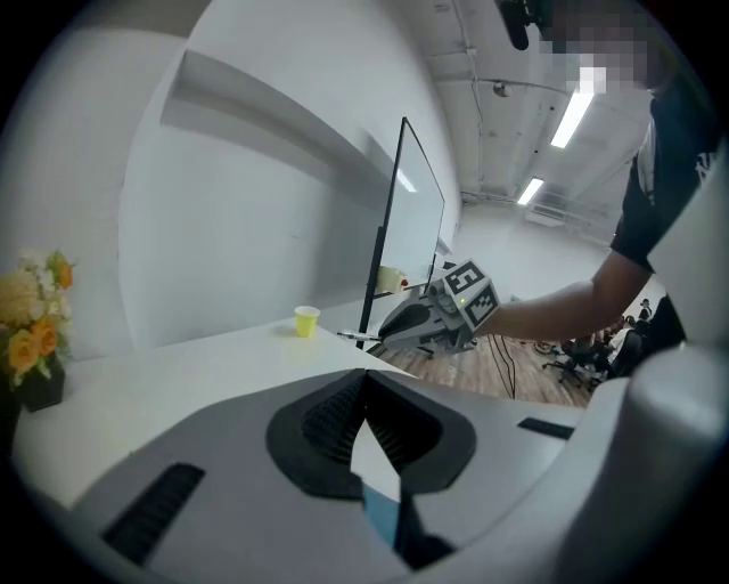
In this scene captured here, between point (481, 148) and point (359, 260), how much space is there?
3.086 metres

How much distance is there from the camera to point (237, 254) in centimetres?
53.0

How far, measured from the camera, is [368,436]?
0.758ft

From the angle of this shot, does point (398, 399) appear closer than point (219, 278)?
Yes

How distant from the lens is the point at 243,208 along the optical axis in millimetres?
496

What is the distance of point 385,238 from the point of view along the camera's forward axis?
2.442ft

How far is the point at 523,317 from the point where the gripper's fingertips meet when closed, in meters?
0.290

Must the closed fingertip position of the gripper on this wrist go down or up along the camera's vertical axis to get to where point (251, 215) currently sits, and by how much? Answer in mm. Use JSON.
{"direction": "up", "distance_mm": 319}

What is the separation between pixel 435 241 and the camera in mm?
1673

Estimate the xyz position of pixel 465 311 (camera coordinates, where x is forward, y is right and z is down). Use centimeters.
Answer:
(21.7, 14.1, 3.2)

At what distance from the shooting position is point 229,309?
1.804 ft

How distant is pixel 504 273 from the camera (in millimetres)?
3926

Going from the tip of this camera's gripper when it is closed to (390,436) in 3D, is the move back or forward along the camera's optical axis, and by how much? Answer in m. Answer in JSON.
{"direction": "back", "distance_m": 0.031}

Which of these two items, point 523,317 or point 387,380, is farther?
point 523,317

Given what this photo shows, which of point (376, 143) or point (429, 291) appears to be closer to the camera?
point (429, 291)

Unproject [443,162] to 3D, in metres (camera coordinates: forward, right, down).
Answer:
(1.955, 1.118, -1.764)

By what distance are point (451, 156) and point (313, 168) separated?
292.3cm

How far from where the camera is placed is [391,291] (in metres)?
0.769

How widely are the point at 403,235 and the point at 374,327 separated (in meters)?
0.997

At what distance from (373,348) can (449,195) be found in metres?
2.816

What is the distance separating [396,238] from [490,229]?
4830mm

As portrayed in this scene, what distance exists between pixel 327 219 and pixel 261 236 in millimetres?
361

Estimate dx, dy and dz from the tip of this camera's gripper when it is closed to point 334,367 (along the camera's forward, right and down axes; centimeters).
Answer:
(27.6, -7.8, 13.5)

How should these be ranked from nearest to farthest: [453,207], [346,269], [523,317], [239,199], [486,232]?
[523,317] < [239,199] < [346,269] < [453,207] < [486,232]

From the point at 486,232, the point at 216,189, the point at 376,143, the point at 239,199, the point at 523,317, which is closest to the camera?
the point at 523,317

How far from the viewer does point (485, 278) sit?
0.211 metres

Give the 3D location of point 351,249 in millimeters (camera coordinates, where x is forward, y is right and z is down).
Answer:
(1070, -77, -251)
